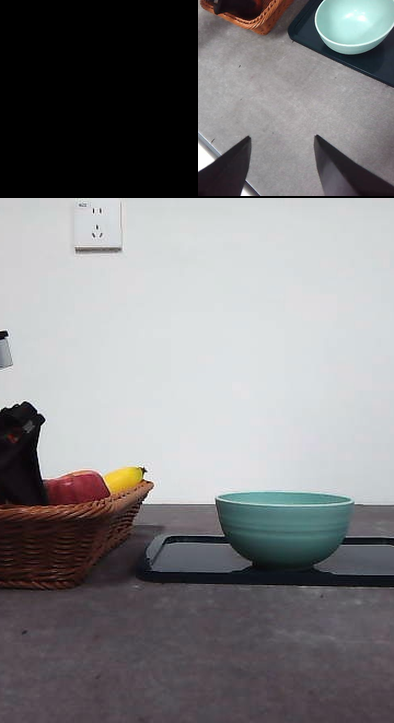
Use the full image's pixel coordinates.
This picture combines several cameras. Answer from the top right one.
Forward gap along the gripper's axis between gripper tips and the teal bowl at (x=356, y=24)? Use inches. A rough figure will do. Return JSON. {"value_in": 10}
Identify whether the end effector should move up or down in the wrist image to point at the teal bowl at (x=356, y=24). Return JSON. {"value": "up"}
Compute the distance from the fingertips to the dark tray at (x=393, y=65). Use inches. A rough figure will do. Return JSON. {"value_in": 10}
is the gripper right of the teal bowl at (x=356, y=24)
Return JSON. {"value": false}
